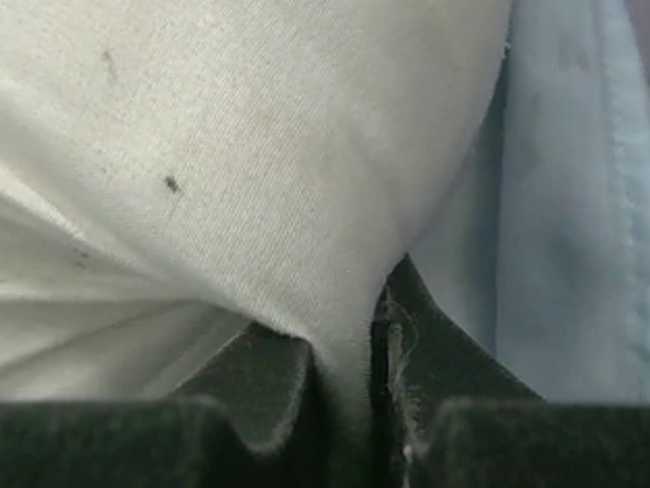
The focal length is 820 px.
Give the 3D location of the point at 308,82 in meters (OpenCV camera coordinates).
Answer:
(-0.002, -0.022, 0.108)

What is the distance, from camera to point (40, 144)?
11.0cm

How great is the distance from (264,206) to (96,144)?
24 millimetres

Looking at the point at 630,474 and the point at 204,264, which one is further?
the point at 204,264

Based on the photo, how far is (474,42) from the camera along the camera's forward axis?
124mm

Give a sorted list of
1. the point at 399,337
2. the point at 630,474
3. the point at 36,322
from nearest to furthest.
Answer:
1. the point at 630,474
2. the point at 399,337
3. the point at 36,322

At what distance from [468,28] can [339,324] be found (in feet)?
0.17

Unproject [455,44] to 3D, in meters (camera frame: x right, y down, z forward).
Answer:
(0.020, -0.030, 0.121)

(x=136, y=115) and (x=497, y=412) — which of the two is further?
(x=136, y=115)

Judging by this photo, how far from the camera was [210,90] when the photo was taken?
0.11 metres

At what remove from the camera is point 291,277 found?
10.4 centimetres

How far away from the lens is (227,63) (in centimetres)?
10.8

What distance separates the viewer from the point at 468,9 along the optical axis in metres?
0.12

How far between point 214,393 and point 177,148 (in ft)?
0.12

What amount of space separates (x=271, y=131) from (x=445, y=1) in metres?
0.04

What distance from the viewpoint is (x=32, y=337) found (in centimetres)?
11.8

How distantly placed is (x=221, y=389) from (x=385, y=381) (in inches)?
0.69

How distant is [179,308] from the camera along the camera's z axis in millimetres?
119

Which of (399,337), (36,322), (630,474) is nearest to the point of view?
(630,474)

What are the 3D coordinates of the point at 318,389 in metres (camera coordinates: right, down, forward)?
(-0.001, 0.014, 0.084)

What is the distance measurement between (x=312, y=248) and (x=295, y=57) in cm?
2.6

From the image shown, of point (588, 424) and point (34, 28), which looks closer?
point (588, 424)

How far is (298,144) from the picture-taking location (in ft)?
0.35
